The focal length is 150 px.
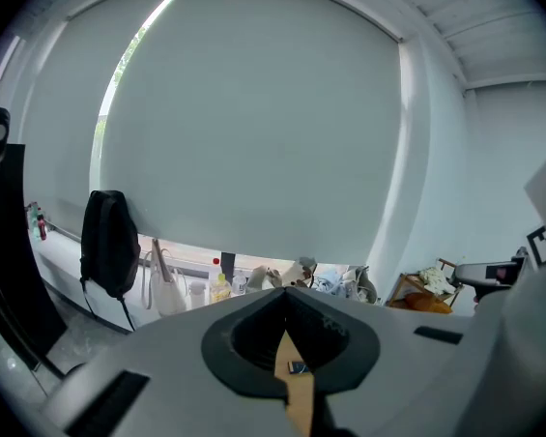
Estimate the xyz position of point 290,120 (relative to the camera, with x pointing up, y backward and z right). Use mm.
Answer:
(452, -596, 75)

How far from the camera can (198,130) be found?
0.551 m

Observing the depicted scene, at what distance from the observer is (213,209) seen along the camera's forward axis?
64.2cm

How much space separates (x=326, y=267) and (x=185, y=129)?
1.029m

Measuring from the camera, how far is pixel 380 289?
28.96 inches

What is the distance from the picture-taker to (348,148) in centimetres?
66.2

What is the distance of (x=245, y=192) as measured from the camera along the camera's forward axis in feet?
2.122

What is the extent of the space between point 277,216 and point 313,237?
0.227 metres

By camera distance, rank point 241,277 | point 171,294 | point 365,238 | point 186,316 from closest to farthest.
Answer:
point 186,316 → point 171,294 → point 241,277 → point 365,238

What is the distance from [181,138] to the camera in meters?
0.548

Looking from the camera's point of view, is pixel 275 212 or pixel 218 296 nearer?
pixel 218 296

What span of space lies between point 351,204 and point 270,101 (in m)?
0.663

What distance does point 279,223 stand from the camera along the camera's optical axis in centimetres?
70.3

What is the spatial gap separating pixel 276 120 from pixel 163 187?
59.6cm

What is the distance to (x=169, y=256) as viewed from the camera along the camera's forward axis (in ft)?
2.499

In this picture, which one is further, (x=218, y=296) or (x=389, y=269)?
(x=389, y=269)

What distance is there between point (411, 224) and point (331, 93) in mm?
836

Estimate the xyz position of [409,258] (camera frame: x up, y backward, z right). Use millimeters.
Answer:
(-246, -664, 821)

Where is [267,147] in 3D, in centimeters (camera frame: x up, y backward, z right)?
(31.6, -61.3, -2.8)

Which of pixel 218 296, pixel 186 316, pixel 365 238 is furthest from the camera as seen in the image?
pixel 365 238

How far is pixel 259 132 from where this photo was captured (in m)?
0.593

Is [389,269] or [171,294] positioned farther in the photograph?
[389,269]

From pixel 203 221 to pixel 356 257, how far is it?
898mm
